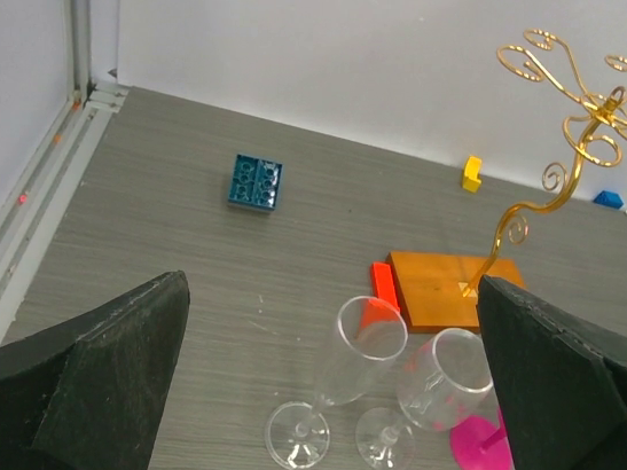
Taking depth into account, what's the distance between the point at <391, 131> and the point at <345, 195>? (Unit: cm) 19 cm
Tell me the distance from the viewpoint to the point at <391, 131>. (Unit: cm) 89 cm
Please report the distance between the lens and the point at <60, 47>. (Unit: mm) 714 mm
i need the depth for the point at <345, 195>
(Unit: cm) 77 cm
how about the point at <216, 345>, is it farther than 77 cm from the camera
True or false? false
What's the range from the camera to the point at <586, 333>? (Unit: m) 0.09 m
